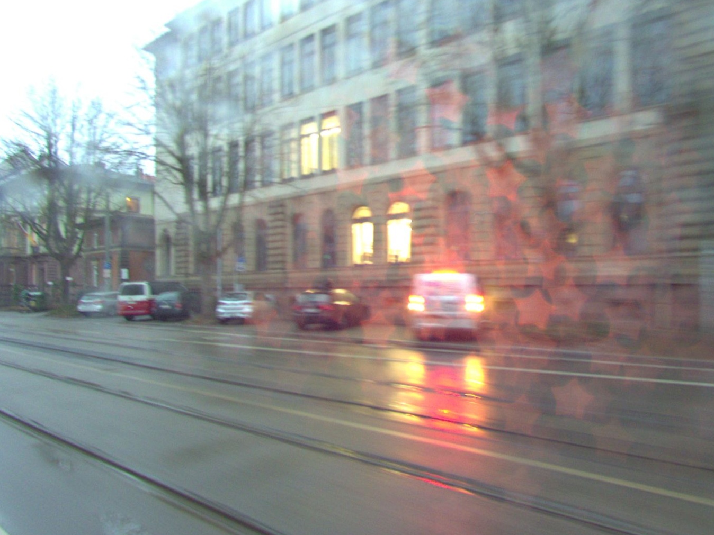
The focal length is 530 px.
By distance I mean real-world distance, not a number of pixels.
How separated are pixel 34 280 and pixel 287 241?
40.7 metres

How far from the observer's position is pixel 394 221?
24.6 metres

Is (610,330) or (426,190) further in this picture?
(426,190)

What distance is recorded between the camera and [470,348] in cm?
1442

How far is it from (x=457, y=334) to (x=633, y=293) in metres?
7.01

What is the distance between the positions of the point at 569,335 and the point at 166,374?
921 centimetres

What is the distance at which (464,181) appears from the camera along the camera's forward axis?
71.4 feet

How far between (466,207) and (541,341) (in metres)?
13.4

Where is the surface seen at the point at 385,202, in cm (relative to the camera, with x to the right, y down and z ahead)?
(134, -295, 2468)

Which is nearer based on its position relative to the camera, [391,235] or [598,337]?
[598,337]

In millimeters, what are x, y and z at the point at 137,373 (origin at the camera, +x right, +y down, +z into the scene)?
(-4367, 2057, 10707)

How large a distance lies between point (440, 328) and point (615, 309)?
721 cm

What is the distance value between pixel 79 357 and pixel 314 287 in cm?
1487

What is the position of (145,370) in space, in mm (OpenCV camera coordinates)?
(-4299, 2043, 10952)

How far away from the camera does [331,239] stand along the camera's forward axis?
32650 millimetres

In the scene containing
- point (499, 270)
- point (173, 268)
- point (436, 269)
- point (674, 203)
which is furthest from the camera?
point (173, 268)

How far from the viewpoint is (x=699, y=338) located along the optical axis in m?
15.3

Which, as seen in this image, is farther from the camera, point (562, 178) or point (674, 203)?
point (674, 203)

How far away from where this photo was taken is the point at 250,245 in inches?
1241

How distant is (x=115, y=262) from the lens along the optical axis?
1772 inches

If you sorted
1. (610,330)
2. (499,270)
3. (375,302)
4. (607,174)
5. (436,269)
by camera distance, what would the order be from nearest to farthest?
(610,330) < (607,174) < (499,270) < (436,269) < (375,302)

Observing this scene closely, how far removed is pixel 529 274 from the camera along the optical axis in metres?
19.7

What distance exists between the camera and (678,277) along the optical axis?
52.6 ft
